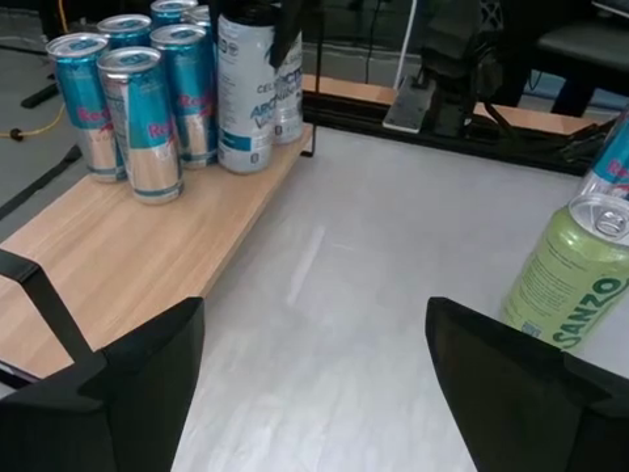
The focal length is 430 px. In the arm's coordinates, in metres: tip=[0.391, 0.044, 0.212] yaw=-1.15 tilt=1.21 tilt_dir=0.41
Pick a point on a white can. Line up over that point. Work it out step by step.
White can: at (245, 39)
Going straight down, the gripper lands: below the image
Gap right in the image ≈ -0.034 m
Gap up in the image ≈ 0.299 m
Image right, in the arm's axes = (cos(yaw), sin(yaw)) = (cos(-1.15), sin(-1.15)) = (0.408, -0.913)
Image up, in the arm's axes = (-sin(yaw), cos(yaw)) = (0.913, 0.408)
Move = gap right × image right + gap up × image up = -0.034 × (0.408, -0.913) + 0.299 × (0.913, 0.408) = (0.259, 0.153) m
New position = tip + move = (0.391, 0.044) + (0.259, 0.153) = (0.650, 0.197) m
Length of the move = √(0.259² + 0.153²) = 0.301 m
Lined up before moving (within 0.02 m)? 0.301 ≥ 0.02, so no
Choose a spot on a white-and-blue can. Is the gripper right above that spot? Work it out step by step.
White-and-blue can: at (126, 28)
Going straight down, the gripper lands: below the image
Gap right in the image ≈ -0.153 m
Gap up in the image ≈ 0.370 m
Image right, in the arm's axes = (cos(yaw), sin(yaw)) = (cos(-1.15), sin(-1.15)) = (0.408, -0.913)
Image up, in the arm's axes = (-sin(yaw), cos(yaw)) = (0.913, 0.408)
Move = gap right × image right + gap up × image up = -0.153 × (0.408, -0.913) + 0.370 × (0.913, 0.408) = (0.275, 0.291) m
New position = tip + move = (0.391, 0.044) + (0.275, 0.291) = (0.666, 0.335) m
Length of the move = √(0.275² + 0.291²) = 0.400 m
Lined up (within 0.02 m)? 0.400 ≥ 0.02, so no
